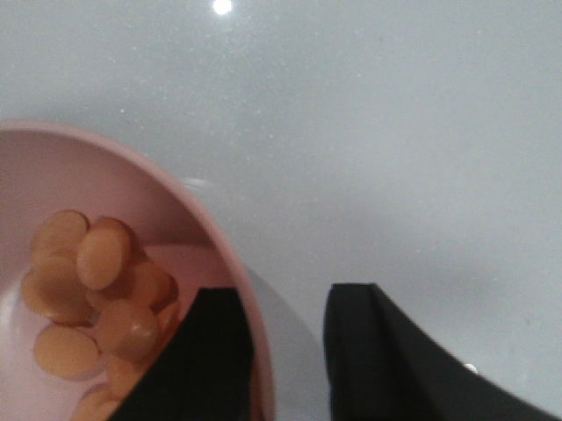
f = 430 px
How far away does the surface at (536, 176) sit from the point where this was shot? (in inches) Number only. 6.1
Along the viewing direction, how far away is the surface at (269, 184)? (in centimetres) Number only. 16.6
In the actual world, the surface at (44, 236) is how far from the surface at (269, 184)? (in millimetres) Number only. 81
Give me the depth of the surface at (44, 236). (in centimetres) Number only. 15.0
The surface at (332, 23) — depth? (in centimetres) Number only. 17.0
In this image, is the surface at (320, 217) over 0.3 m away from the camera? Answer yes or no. no
